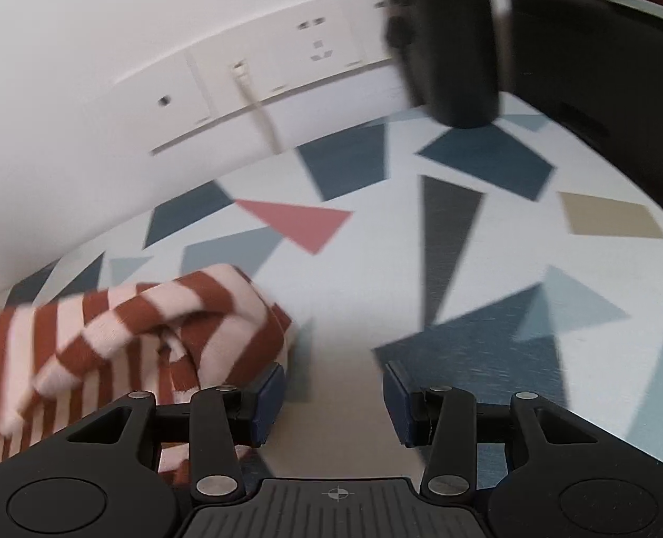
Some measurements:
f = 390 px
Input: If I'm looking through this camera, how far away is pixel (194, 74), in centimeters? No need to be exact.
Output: 35 centimeters
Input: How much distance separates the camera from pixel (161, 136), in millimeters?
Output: 389 millimeters
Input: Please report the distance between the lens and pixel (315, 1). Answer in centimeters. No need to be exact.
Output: 33 centimeters
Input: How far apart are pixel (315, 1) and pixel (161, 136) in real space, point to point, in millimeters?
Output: 220 millimeters
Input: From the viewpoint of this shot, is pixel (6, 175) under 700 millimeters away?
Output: Yes
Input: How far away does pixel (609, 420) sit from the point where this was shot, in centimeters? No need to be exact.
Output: 16 centimeters
